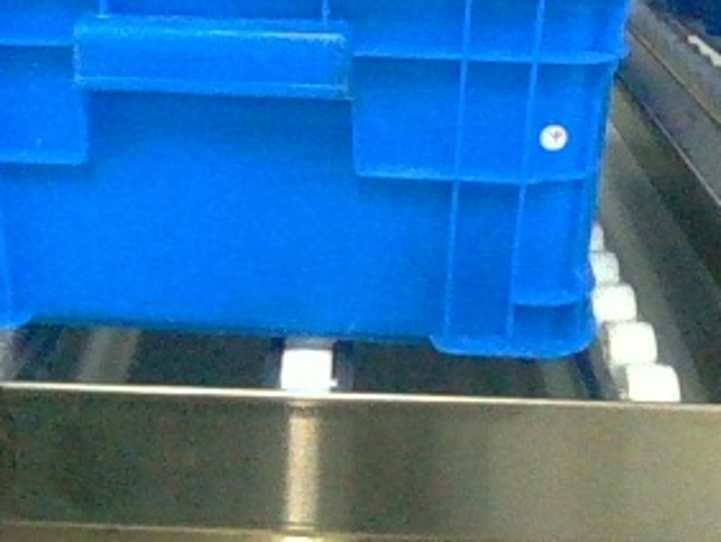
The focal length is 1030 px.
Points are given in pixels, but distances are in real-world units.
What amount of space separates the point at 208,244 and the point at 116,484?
4.05 inches

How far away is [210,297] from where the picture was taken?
44.0cm

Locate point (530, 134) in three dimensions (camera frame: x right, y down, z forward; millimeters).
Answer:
(65, -53, 390)

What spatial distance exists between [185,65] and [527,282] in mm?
165

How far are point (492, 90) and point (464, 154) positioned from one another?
28mm

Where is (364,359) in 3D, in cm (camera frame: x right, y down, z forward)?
(0.1, 3.9, 46.0)

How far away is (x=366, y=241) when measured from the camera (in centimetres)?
42.2

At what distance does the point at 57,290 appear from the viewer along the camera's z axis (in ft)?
1.443

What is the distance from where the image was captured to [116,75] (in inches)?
14.73

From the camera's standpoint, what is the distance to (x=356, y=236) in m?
0.421

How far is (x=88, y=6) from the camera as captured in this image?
0.375 meters

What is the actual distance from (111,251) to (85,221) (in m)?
0.017

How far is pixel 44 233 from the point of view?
1.399ft

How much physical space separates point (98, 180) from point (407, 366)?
15.7 cm

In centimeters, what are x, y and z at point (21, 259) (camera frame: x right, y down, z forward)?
(-14.5, -0.5, 43.3)

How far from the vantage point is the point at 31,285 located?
0.439 metres

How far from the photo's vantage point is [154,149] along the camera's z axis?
404 mm

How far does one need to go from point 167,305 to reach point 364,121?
12.2cm
